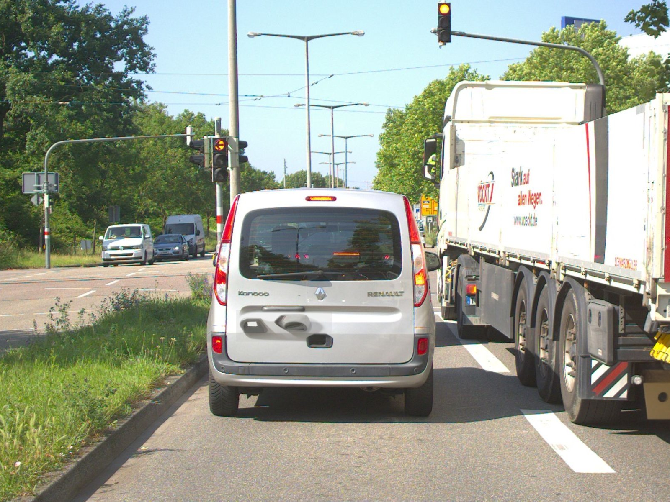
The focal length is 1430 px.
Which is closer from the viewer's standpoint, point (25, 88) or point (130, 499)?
point (130, 499)

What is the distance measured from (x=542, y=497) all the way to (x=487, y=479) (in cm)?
62

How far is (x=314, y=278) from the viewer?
10.6m

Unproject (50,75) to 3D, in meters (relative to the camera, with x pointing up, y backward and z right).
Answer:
(9.05, -74.44, -14.77)

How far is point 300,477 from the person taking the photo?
8.63m

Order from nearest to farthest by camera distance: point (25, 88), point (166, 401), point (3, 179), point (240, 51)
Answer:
1. point (166, 401)
2. point (240, 51)
3. point (25, 88)
4. point (3, 179)

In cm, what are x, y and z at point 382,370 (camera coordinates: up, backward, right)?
(-89, -1066, 35)

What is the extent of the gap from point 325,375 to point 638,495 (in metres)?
3.05

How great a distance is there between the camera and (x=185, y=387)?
12256mm

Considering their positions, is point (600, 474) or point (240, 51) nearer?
point (600, 474)

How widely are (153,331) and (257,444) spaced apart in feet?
18.7

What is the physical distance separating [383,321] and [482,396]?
240cm

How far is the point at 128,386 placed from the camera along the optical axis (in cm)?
1076

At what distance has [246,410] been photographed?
1113 centimetres

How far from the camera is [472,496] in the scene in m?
8.05

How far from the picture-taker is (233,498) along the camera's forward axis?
8027mm

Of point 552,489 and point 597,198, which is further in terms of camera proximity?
point 597,198

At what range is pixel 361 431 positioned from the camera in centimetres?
1062

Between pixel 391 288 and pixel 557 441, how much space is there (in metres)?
1.67

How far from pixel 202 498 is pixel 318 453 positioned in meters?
1.72

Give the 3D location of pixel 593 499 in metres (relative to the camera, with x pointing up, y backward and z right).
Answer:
(-1.34, -7.79, 1.41)

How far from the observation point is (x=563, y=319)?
1154cm

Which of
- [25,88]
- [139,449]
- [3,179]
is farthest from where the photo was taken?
[3,179]
